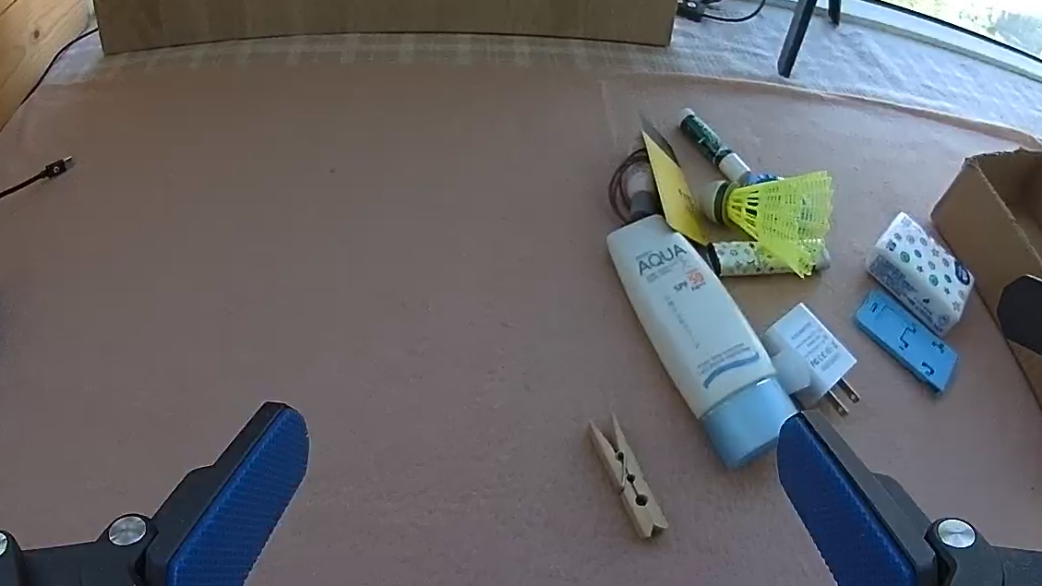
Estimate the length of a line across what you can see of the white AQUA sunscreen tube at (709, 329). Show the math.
Real span ~ 4.6 cm
Endpoints: (660, 359), (739, 311)
Span in pixels = sqrt((739 - 660)**2 + (359 - 311)**2) = 92 px
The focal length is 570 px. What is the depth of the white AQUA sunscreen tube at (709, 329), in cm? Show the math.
Distance = focal length * real span / span in pixels = 570 * 4.6 / 92 = 28.5 cm
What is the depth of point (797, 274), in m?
0.329
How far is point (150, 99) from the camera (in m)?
0.380
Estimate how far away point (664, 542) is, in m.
0.224
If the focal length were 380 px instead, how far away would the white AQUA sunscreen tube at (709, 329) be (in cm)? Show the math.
Distance = focal length * real span / span in pixels = 380 * 4.6 / 92 = 19.0 cm
